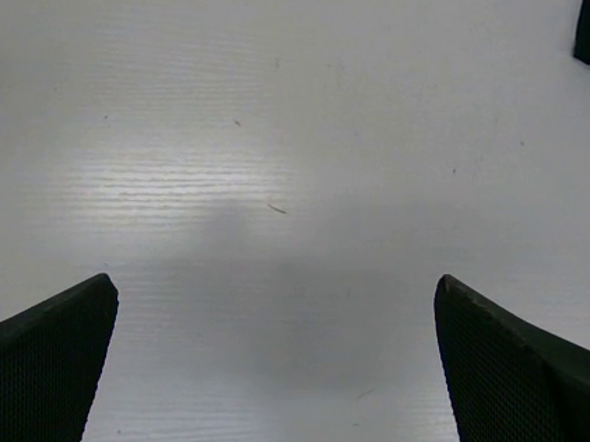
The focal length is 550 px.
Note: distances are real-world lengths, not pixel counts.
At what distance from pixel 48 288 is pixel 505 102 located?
0.305 m

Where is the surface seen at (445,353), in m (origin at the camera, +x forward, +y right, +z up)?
(0.135, 0.037, -0.033)

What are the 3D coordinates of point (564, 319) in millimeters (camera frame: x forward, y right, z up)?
(361, 178, -65)

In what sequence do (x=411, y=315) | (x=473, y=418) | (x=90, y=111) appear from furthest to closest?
(x=411, y=315), (x=90, y=111), (x=473, y=418)

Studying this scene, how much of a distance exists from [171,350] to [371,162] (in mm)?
167

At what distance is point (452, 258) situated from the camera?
0.350m

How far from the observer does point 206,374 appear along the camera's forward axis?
0.330 meters

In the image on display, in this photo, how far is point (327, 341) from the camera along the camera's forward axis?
340 millimetres

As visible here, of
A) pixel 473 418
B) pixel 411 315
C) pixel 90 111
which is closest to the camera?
pixel 473 418

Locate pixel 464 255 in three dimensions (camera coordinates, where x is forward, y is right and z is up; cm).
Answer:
(35.1, 10.9, -2.2)

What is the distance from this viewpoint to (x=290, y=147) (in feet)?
1.101

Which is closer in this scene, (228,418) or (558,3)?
(228,418)

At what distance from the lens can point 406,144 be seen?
0.345 metres

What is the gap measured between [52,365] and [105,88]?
24.5 centimetres

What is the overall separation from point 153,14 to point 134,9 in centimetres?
1.1

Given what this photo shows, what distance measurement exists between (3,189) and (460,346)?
0.284m

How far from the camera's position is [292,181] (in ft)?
1.103

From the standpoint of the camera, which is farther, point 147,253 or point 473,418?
point 147,253

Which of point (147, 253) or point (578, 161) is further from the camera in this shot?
point (578, 161)

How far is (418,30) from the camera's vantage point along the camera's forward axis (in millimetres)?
346

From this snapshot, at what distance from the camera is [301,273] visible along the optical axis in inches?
13.28

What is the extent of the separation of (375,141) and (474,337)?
24.1cm

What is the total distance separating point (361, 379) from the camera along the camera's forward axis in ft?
1.125
